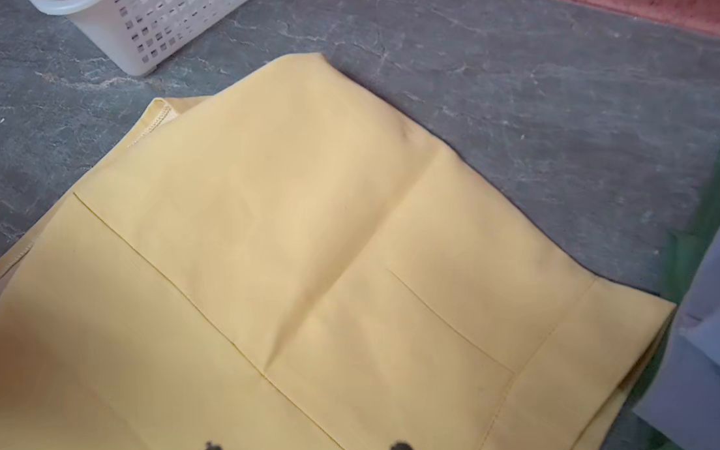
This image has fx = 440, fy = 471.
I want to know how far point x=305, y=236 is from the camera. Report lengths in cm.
30.3
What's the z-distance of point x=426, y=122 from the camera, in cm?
37.0
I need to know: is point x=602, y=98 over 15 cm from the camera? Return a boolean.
true
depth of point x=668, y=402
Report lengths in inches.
8.7
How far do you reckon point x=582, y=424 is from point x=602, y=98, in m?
0.232
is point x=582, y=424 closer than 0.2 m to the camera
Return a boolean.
false
